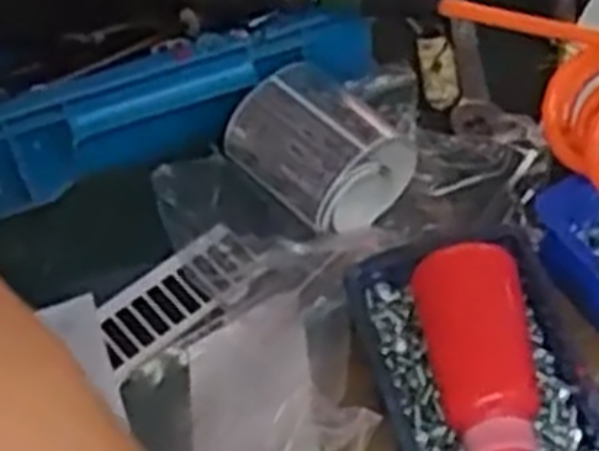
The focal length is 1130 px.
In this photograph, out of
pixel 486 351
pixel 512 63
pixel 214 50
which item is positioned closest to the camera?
pixel 486 351

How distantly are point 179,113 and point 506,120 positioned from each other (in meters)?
0.183

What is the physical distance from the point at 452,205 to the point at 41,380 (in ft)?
0.958

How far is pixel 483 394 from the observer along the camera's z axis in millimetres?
481

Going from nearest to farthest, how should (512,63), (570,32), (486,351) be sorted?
(486,351), (570,32), (512,63)

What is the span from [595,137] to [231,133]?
19.4 cm

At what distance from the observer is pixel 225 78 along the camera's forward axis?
2.047ft

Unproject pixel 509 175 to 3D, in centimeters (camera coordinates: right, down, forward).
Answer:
(11.4, -2.7, 61.2)

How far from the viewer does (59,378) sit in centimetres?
40.0

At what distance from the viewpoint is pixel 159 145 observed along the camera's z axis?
2.138 ft

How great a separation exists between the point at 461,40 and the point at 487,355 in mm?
270

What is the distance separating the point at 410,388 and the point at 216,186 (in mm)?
169

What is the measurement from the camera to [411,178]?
610 millimetres

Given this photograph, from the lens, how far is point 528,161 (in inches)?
24.01

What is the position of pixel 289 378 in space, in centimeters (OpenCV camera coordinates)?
(-0.5, 7.8, 57.8)

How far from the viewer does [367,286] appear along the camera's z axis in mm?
558

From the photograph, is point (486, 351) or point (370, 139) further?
point (370, 139)

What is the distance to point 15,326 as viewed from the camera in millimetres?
404

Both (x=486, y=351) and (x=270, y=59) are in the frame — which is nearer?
(x=486, y=351)

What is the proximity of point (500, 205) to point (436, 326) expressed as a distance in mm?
128

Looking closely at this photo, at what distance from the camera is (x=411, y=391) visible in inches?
21.06

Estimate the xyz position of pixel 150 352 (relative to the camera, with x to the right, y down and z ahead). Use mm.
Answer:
(-77, 66, 587)

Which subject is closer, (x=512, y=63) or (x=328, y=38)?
(x=328, y=38)
